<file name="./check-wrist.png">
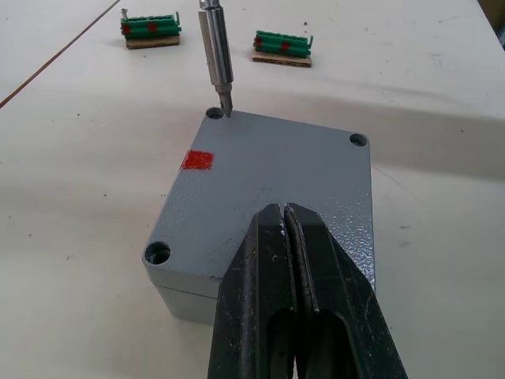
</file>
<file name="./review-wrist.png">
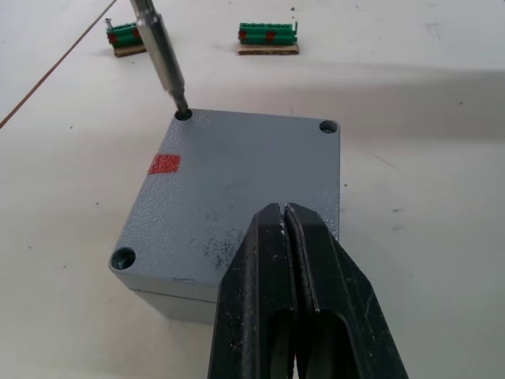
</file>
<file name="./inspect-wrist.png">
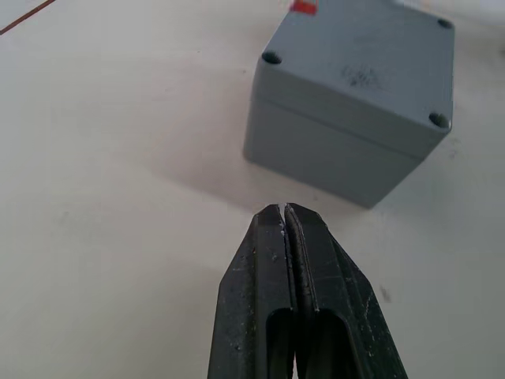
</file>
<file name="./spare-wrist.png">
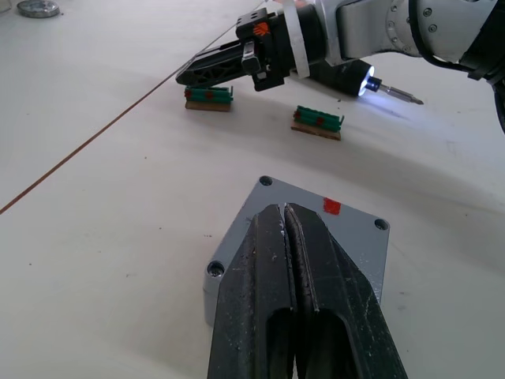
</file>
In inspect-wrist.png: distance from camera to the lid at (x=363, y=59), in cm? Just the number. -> 11.7
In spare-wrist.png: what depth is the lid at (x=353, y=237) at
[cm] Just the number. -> 15.8
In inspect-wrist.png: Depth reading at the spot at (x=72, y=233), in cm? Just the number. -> 12.2
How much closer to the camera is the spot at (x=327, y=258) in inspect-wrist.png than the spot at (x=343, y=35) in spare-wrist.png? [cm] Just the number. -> 19.1
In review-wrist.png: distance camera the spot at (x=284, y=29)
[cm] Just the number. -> 25.0
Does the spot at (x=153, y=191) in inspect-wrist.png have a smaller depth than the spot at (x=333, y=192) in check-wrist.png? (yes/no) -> no
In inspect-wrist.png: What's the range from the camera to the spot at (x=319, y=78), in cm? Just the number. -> 11.0
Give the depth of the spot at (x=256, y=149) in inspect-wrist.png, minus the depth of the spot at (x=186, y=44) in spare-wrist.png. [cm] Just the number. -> -26.2
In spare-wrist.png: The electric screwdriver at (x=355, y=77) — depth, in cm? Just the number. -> 35.2
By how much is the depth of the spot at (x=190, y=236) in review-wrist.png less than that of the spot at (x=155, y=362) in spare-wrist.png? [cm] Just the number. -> 5.5
